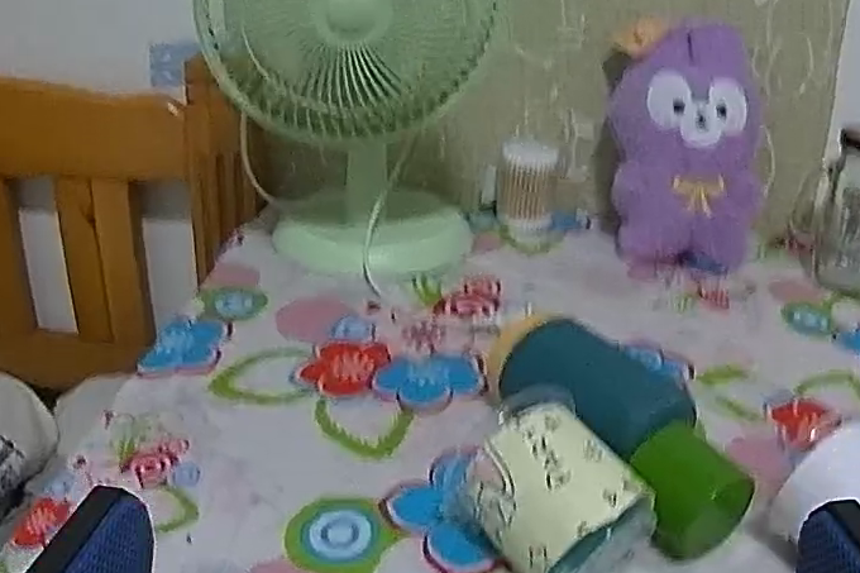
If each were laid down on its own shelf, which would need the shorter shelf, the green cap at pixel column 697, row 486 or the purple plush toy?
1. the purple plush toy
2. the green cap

2.

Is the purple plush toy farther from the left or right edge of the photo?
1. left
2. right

1.

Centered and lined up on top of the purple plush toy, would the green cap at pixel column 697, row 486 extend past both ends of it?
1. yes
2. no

2.

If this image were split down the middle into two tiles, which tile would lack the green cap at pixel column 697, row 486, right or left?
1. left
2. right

1.

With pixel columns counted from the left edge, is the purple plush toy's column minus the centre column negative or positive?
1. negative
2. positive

2.

